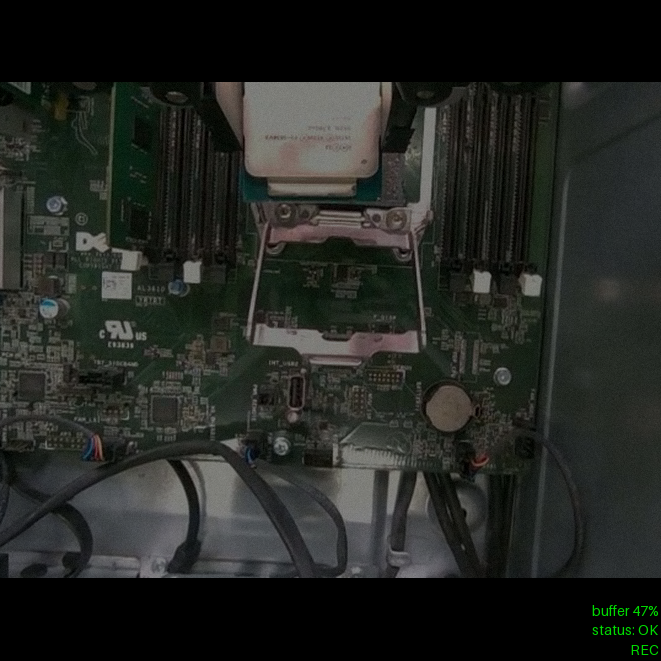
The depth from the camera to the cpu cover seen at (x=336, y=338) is 21.0 cm.
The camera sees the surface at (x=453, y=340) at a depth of 21.0 cm.
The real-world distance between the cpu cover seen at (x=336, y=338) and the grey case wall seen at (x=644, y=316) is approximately 11.4 cm.
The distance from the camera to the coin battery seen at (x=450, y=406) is 20.7 cm.
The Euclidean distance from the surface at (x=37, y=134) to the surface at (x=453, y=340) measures 19.7 cm.
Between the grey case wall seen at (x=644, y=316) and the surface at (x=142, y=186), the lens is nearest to the grey case wall seen at (x=644, y=316).
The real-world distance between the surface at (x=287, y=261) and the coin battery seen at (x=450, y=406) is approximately 9.3 cm.
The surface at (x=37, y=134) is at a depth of 20.5 cm.
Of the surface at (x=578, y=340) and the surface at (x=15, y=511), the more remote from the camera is the surface at (x=15, y=511).
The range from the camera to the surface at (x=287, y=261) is 20.8 cm.
